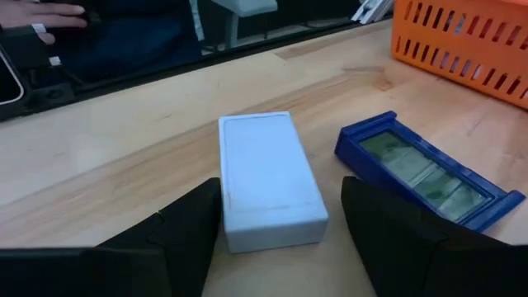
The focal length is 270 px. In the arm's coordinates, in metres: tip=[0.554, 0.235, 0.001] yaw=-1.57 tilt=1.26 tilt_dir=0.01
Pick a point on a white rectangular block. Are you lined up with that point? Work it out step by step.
White rectangular block: pixel (268, 181)
Where the gripper would land if lowered vertically: (288, 193)
Error right in the picture ≈ -0.009 m
Error up in the picture ≈ -0.006 m, ignoring height (the point only appears above the landing spot because of the viewpoint)
Picture right, in the arm's axes = (cos(yaw), sin(yaw)) = (cos(-1.57), sin(-1.57)) = (0.001, -1.000)
Picture up, in the arm's axes = (-sin(yaw), cos(yaw)) = (1.000, 0.001)
Move = error right × picture right + error up × picture up = -0.009 × (0.001, -1.000) + (-0.006) × (1.000, 0.001) = (-0.006, 0.009) m
Goal = tip + move = (0.554, 0.235) + (-0.006, 0.009) = (0.548, 0.244) m
Distance to move = √((-0.006)² + 0.009²) = 0.011 m
Lined up (within 0.02 m)? 0.011 < 0.02, so yes
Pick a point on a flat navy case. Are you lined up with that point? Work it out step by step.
Flat navy case: pixel (425, 168)
Where the gripper would land if lowered vertically: (288, 193)
Error right in the picture ≈ 0.054 m
Error up in the picture ≈ 0.006 m
Picture right, in the arm's axes = (cos(yaw), sin(yaw)) = (cos(-1.57), sin(-1.57)) = (0.001, -1.000)
Picture up, in the arm's axes = (-sin(yaw), cos(yaw)) = (1.000, 0.001)
Move = error right × picture right + error up × picture up = 0.054 × (0.001, -1.000) + 0.006 × (1.000, 0.001) = (0.006, -0.054) m
Goal = tip + move = (0.554, 0.235) + (0.006, -0.054) = (0.560, 0.181) m
Distance to move = √(0.006² + (-0.054)²) = 0.054 m
Lined up (within 0.02 m)? 0.054 ≥ 0.02, so no
